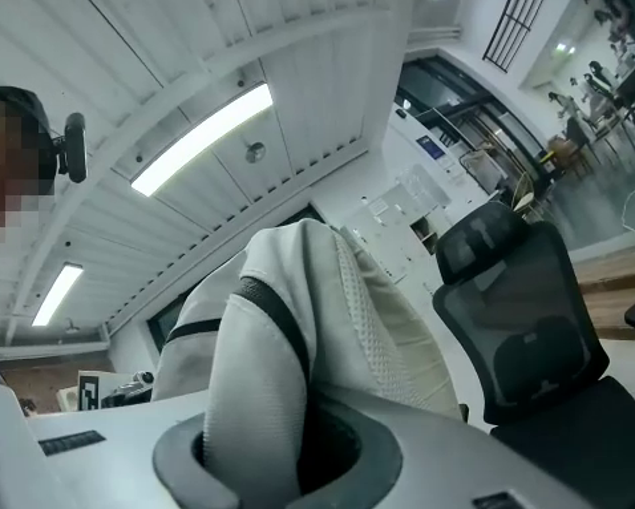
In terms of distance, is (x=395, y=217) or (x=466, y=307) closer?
(x=466, y=307)

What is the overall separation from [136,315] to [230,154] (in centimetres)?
310.5

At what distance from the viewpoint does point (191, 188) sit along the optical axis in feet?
6.286

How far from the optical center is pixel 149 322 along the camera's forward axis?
2.749 meters

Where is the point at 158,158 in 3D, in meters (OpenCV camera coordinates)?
(-1.073, -0.715, 1.095)

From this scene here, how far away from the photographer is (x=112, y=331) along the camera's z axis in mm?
2384

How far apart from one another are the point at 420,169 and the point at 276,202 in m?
2.043

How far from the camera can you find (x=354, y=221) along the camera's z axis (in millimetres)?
2361

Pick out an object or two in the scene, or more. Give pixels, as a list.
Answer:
- chair [547,359]

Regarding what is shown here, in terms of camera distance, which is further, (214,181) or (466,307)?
(214,181)

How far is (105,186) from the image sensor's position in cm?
115.7

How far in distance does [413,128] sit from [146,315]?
227.74 inches

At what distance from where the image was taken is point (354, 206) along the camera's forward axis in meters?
2.916

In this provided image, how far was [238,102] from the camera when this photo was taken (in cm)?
118.8

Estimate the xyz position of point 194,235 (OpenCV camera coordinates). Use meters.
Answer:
(-1.744, -0.306, 2.558)

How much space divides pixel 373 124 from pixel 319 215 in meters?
1.574

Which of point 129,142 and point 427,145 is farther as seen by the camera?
point 427,145

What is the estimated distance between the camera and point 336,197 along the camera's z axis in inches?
117.02
